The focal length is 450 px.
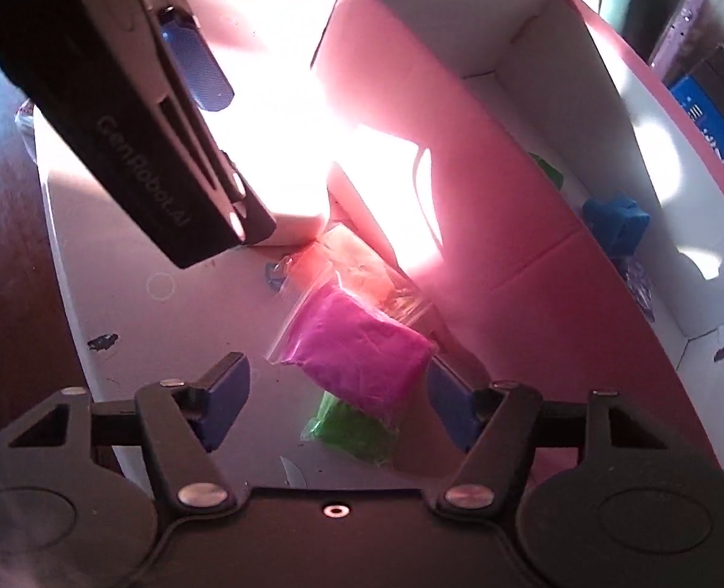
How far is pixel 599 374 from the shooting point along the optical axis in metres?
0.153

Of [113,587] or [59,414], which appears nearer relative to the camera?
[113,587]

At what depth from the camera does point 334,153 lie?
0.221 m

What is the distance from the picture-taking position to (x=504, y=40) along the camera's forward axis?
11.52 inches

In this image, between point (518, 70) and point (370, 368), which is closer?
point (370, 368)

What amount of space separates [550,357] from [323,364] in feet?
0.300

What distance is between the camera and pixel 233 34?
0.263 m

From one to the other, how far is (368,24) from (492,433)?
0.506 ft

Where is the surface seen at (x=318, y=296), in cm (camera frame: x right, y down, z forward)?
(-1.8, 0.1, 18.8)

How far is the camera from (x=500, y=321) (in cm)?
18.5

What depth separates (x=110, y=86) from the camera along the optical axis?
0.221ft

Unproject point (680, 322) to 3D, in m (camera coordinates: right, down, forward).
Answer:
(0.262, 0.029, 0.305)

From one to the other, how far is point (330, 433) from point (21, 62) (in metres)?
0.166

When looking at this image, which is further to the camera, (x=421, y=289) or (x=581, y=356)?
(x=421, y=289)

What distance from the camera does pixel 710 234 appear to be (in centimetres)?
25.4

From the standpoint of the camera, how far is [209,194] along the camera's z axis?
9.9 centimetres

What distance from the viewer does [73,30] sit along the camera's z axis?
56 millimetres

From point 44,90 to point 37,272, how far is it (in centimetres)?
90.6

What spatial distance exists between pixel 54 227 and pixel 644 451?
0.776ft

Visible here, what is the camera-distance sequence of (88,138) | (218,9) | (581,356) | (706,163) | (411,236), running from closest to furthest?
(88,138)
(581,356)
(411,236)
(706,163)
(218,9)

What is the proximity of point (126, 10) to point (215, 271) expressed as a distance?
140mm

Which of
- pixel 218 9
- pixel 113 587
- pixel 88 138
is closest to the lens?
pixel 113 587

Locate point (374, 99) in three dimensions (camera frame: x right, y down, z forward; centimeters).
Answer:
(0.6, -8.1, 17.6)
